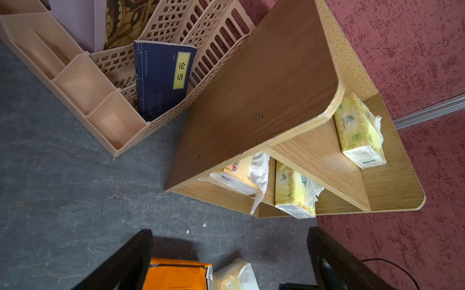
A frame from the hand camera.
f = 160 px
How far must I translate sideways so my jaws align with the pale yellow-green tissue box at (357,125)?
right by 24.3 cm
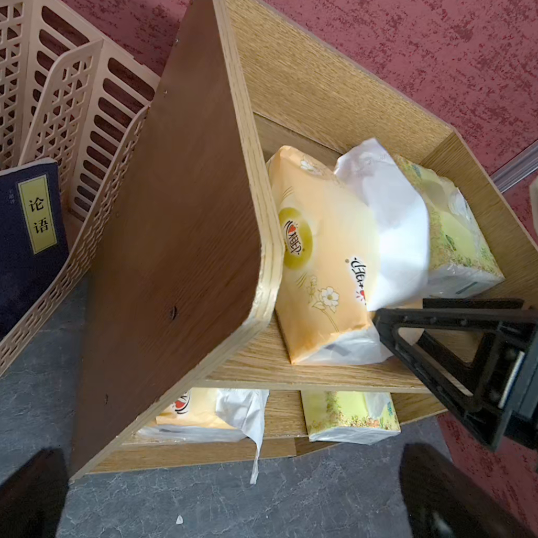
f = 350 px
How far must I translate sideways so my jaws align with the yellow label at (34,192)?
left by 21.7 cm
